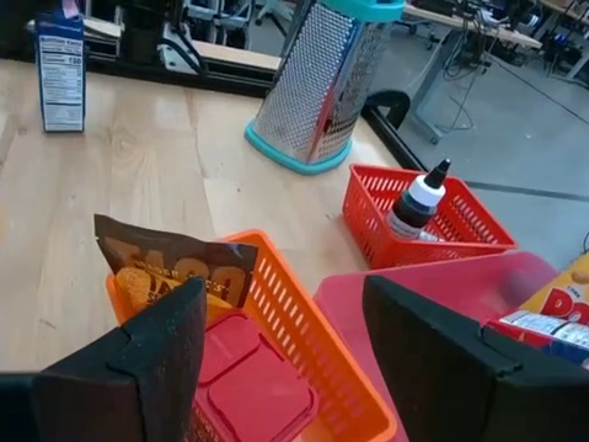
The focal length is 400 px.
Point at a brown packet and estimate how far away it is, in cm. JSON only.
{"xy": [176, 257], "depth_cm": 19.2}
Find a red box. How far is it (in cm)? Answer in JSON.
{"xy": [256, 399], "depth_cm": 18.1}
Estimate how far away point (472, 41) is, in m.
2.943
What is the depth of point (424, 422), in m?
0.077
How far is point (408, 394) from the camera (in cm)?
8.3
